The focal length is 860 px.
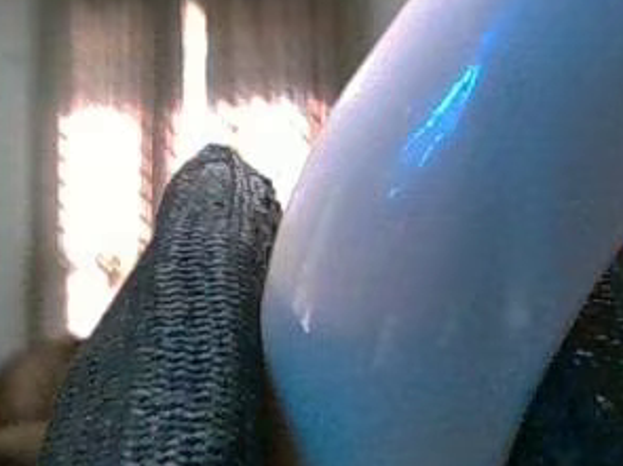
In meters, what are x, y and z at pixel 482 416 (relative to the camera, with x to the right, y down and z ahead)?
(0.012, 0.013, 0.063)

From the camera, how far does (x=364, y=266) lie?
0.206 feet

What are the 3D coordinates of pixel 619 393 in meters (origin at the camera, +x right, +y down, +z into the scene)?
(0.022, 0.011, 0.064)

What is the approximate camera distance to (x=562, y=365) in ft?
0.213

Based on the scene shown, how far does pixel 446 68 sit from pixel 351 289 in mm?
18

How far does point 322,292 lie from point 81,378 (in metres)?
0.020

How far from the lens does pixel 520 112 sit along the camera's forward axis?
0.060m

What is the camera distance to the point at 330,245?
0.065m

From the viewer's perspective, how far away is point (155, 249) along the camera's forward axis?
7.6cm

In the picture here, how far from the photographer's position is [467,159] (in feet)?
0.198

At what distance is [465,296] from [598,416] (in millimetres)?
13

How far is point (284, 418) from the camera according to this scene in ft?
0.217

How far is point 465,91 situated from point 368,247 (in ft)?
0.043

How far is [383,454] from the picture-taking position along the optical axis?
0.064 metres

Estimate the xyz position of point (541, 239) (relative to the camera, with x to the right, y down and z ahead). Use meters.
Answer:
(0.016, 0.000, 0.061)

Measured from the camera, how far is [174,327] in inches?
2.68
